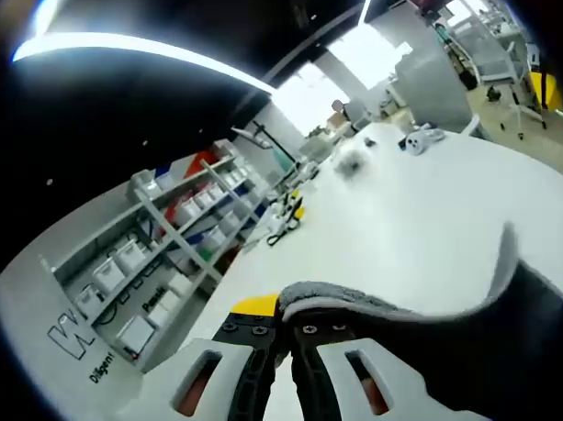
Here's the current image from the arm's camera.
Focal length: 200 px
The direct distance between the surface at (x=294, y=273) and the surface at (x=377, y=146) works out to 0.69 metres.
The nearer to the camera, of the surface at (x=294, y=273) and the surface at (x=274, y=78), is the surface at (x=294, y=273).
Measured point to point, the surface at (x=277, y=239) and the surface at (x=202, y=94) are 3.29 metres apart.
When the surface at (x=202, y=94) and the surface at (x=277, y=239) are compared by camera distance, the farther is the surface at (x=202, y=94).
From the lens, the surface at (x=377, y=146) is about 0.79 metres away.
Measured from the camera, the farther of the surface at (x=230, y=116) and the surface at (x=193, y=304) is the surface at (x=230, y=116).
A string stretched from the surface at (x=230, y=116) to the surface at (x=193, y=304) would measure 4.16 metres.
